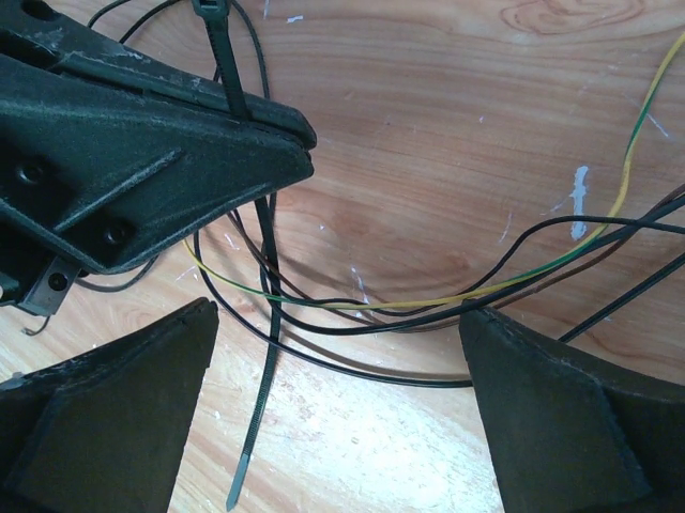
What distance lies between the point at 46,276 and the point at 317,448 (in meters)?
0.131

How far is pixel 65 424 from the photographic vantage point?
0.224 ft

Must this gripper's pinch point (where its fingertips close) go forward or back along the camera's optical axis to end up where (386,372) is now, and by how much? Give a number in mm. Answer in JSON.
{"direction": "forward", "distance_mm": 28}

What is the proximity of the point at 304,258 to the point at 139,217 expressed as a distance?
8.0cm

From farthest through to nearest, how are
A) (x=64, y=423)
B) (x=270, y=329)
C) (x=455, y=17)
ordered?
(x=270, y=329) → (x=455, y=17) → (x=64, y=423)

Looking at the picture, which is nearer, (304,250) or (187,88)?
(187,88)

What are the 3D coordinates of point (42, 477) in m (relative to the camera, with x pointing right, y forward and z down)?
(-0.047, 0.065, 0.035)

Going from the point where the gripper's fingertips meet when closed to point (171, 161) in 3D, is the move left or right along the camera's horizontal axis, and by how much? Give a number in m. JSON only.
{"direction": "left", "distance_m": 0.040}

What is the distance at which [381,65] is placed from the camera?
183 mm

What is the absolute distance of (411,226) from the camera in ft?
0.572

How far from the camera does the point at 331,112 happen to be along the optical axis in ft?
0.636

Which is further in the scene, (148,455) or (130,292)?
(130,292)

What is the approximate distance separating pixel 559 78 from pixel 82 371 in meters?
0.172

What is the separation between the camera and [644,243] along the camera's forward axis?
137mm

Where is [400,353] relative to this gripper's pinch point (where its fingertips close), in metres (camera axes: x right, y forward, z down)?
(0.032, 0.025, 0.022)

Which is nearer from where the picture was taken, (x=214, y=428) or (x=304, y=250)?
(x=304, y=250)

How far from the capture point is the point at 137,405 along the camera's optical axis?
0.304 ft

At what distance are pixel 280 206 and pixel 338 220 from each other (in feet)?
0.108

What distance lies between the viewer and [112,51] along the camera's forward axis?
0.113 metres

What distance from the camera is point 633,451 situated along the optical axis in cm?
6.3

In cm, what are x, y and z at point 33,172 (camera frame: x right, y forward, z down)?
(-8.8, 11.8, -2.3)

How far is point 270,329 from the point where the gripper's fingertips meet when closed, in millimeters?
65

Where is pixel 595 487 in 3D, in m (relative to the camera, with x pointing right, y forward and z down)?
(0.045, 0.073, 0.041)

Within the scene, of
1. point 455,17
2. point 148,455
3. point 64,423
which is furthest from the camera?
point 455,17

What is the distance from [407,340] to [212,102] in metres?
0.117

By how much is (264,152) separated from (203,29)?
165mm

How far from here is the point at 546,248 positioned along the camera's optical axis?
0.495 feet
